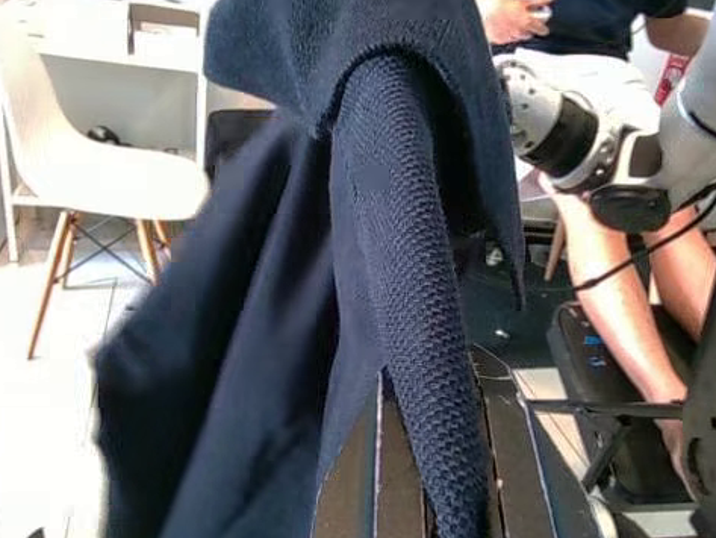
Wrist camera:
> How far away does the knit fabric at [404, 303] sit from the point where this was shot? In centimetres, please. No need to be exact.
8 cm
> How far away does the surface at [303, 264] sit from the point where this was shot? In centimetres, please. No need to be exact.
18 cm
> How far away does the surface at [420, 419] sit from the point where this was shot? In centimetres, please. No need to be exact.
7 cm
> How far away does the surface at [358, 482] sit from the point where this was shot? In centimetres, please. No need to be exact.
7 cm
> How far away does the surface at [24, 532] sit from the point where this was shot? In centimetres, please. No need to be exact.
108 cm
> How far away does the surface at [295, 158] sit from the point where this was shot? In centimetres, please. No need to be exact.
18 cm
> How far away does the surface at [373, 111] sit from the point where this was shot? In centimetres, please. No need to be exact.
10 cm
> Has the surface at [571, 109] got more than 90 cm of space between it and the camera? Reply YES or NO.
NO
